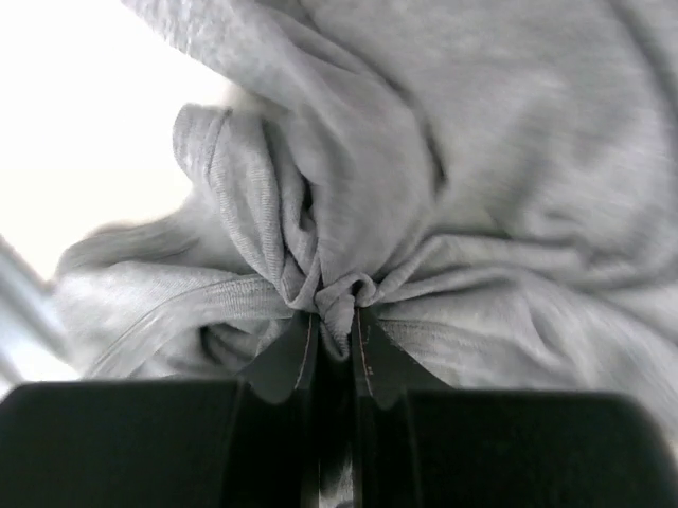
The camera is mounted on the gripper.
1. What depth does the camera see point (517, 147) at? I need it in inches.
around 6.4 inches
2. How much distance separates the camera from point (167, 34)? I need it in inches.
around 6.2 inches
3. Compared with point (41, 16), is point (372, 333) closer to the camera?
yes
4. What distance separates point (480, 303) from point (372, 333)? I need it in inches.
around 3.1 inches
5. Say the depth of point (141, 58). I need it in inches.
around 6.6 inches
